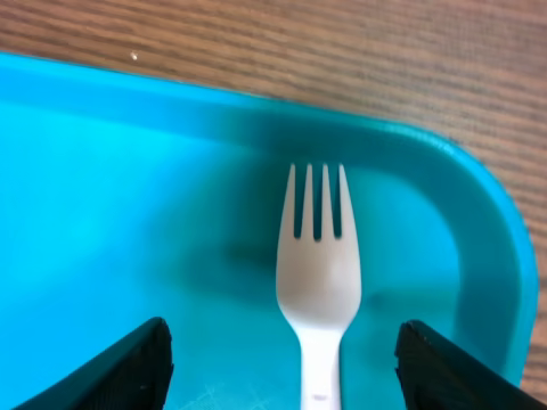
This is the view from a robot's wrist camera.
what is distance of the spot at (x=508, y=47) to the camera
(Unit: centimeters)

11.5

In this picture, how far from the camera is the spot at (x=163, y=160)? (Unit: centimeters)

12.7

So how far is the spot at (x=203, y=376) from the spot at (x=508, y=47)? (Unit: centimeters)

14.9

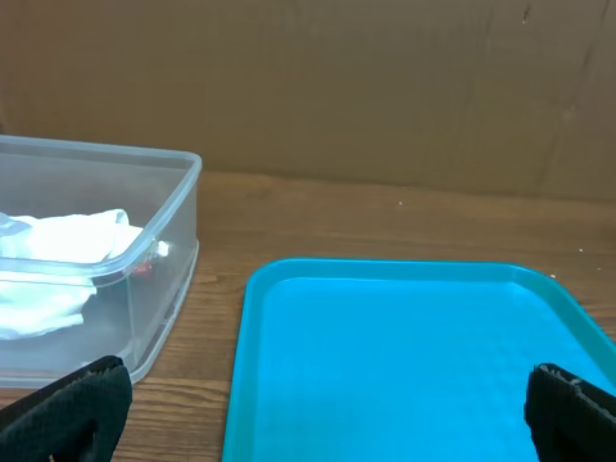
what is distance of the spot at (x=17, y=229) to the camera
(Unit: centimeters)

32.6

In this picture, how far from the camera is the spot at (x=218, y=34)? (Unit: centimeters)

49.4

So how far is the spot at (x=218, y=34) from the spot at (x=17, y=229)? (Unit: centimeters)

30.7

